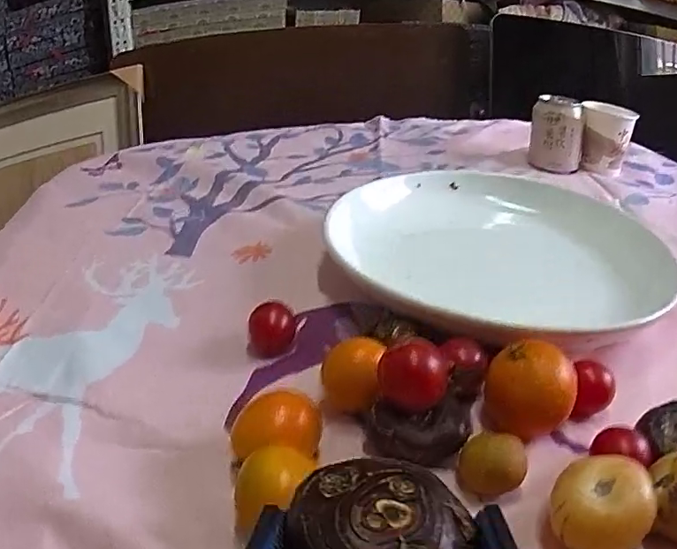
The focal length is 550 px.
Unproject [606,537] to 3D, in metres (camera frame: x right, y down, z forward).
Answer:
(0.099, 0.093, 0.164)

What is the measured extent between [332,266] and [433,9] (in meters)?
1.199

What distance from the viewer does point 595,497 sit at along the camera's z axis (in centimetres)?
17.3

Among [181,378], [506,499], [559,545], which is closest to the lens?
[559,545]

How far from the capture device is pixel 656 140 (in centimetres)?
131.7

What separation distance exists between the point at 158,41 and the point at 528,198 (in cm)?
117.7

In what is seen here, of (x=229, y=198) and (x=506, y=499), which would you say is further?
(x=229, y=198)

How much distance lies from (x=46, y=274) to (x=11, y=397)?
16.3cm

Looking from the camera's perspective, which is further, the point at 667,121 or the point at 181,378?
the point at 667,121

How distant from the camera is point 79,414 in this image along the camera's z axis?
0.262m

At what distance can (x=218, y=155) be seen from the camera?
0.696 m

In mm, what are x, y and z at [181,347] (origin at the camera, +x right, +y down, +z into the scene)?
(-95, 41, 317)

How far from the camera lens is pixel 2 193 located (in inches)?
48.69

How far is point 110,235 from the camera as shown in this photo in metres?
0.475

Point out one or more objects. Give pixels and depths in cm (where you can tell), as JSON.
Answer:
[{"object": "pink deer-print worktop", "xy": [52, 513], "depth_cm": 19.8}, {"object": "dark brown round water chestnut", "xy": [381, 545]}]

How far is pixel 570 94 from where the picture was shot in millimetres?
1277

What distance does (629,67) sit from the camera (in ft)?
4.088

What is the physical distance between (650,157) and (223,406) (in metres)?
0.703
